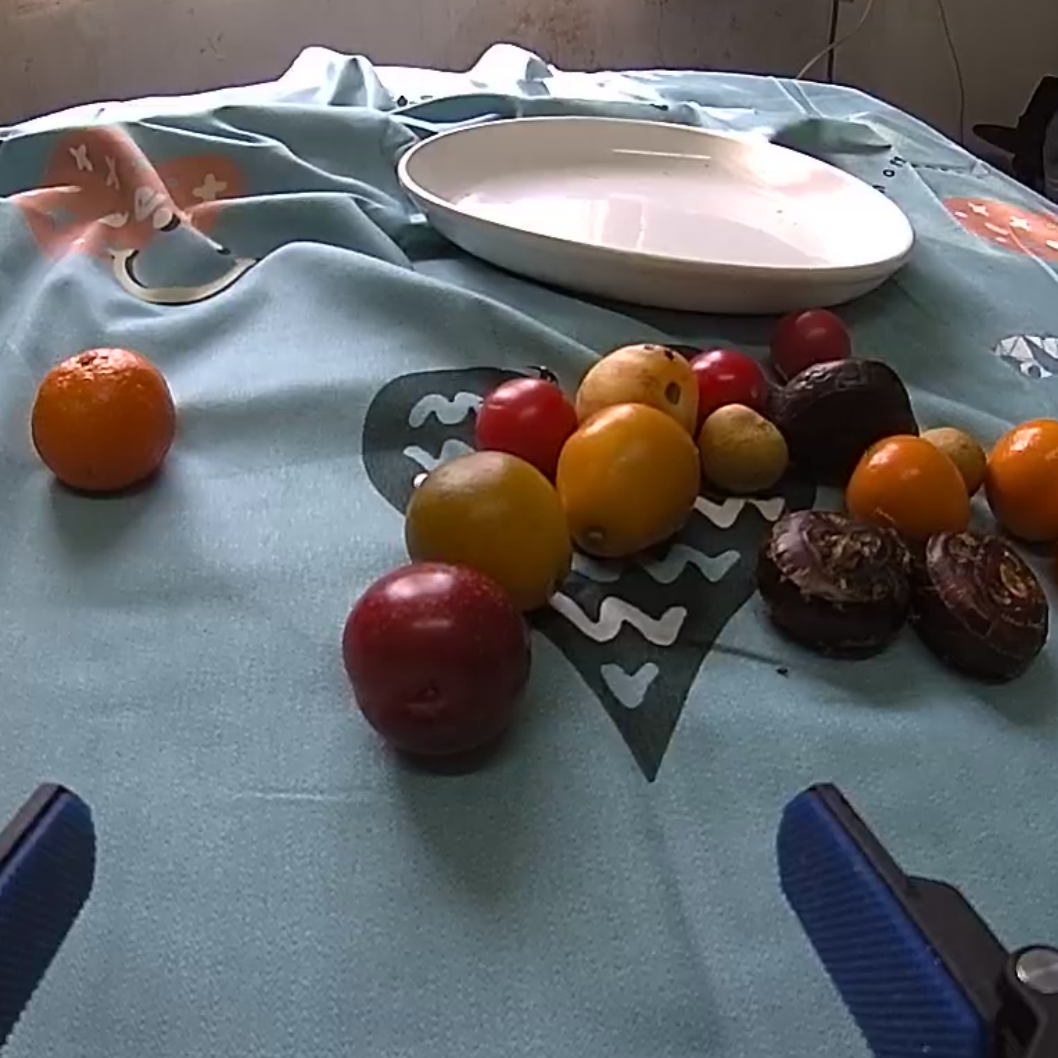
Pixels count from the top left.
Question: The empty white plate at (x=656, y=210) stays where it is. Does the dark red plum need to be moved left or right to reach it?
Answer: right

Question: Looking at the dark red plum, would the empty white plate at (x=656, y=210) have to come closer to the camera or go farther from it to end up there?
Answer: closer

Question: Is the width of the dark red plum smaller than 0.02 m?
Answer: no

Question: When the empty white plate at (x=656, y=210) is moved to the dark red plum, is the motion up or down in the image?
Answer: down

